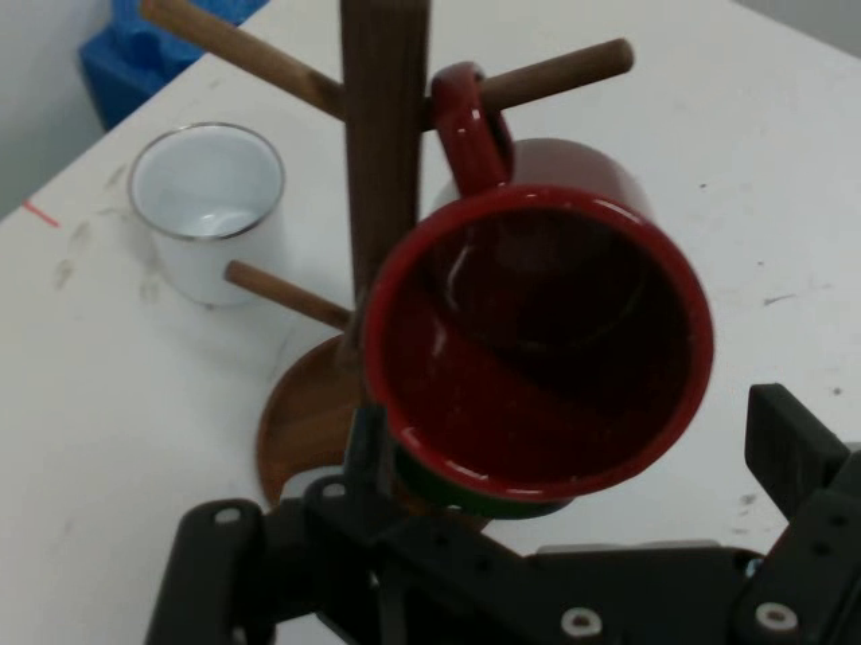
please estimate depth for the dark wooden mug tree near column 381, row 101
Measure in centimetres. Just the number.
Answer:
21.9
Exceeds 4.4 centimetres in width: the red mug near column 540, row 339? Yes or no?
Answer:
Yes.
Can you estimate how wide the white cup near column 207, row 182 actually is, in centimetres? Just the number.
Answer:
7.3
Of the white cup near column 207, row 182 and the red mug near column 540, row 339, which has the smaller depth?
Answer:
red mug
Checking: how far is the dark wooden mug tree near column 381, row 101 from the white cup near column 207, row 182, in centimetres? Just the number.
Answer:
29.7
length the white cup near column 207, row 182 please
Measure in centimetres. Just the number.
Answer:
10.5
